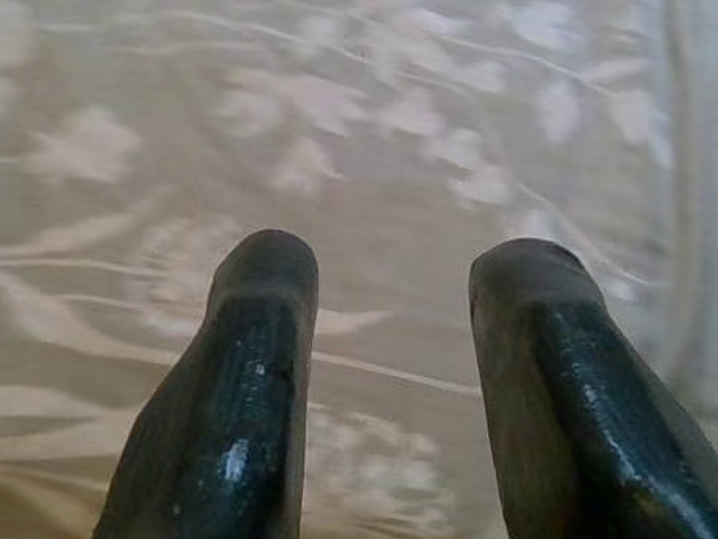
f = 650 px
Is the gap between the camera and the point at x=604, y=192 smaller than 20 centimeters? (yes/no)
No

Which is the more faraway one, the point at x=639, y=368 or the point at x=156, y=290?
The point at x=156, y=290

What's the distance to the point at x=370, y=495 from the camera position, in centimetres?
24.6 centimeters

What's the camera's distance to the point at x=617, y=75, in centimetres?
29.8 centimeters

